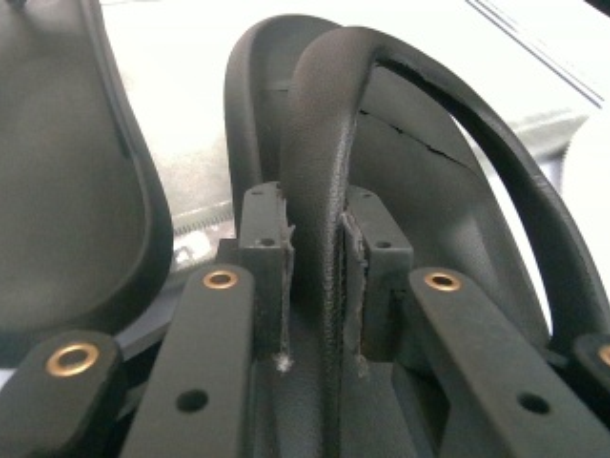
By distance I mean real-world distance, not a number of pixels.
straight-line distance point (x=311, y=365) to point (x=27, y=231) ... 114 mm
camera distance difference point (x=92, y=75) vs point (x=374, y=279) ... 104 mm
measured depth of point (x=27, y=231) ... 139 mm
